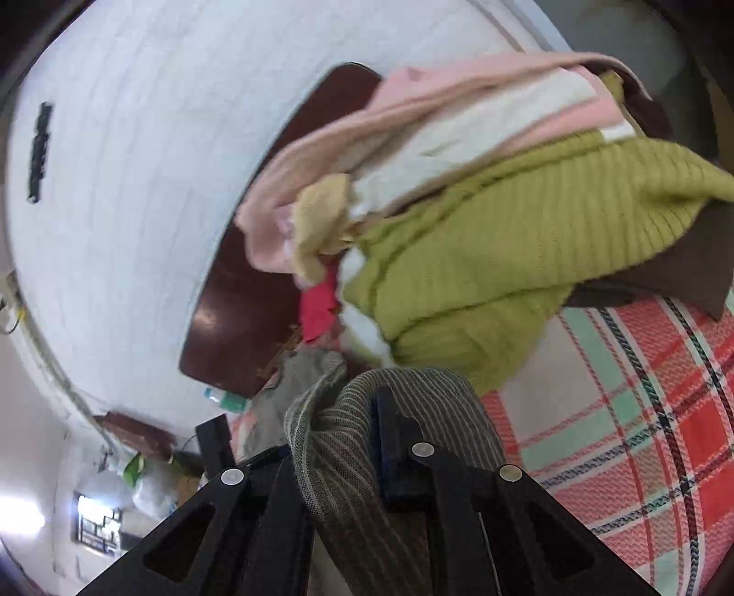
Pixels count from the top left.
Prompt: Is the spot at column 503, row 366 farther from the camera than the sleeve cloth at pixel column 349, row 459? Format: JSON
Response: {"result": true}

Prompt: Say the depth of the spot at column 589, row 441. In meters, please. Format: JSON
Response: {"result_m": 0.126}

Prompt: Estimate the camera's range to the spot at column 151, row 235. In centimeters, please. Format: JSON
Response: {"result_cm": 39.1}

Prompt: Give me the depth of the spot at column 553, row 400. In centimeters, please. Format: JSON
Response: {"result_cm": 16.1}

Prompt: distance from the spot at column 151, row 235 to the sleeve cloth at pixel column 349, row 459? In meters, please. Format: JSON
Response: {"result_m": 0.531}

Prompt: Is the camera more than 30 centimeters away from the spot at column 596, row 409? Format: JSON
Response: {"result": false}

